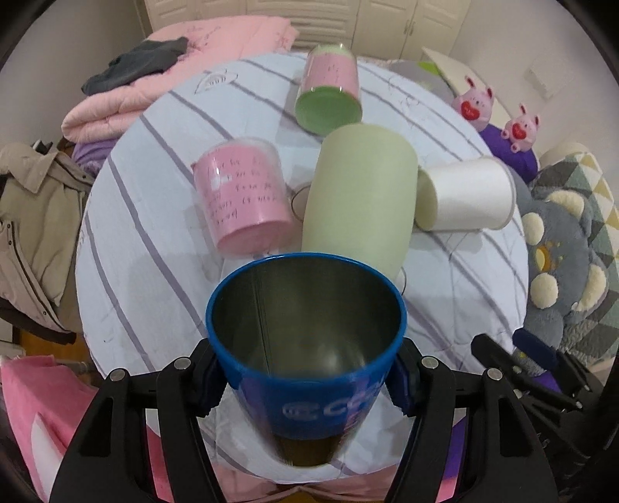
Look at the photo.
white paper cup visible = yes
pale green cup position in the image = (360, 193)
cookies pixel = no cookies in view
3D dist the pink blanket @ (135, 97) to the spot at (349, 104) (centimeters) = 80.0
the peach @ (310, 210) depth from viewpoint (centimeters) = not in this picture
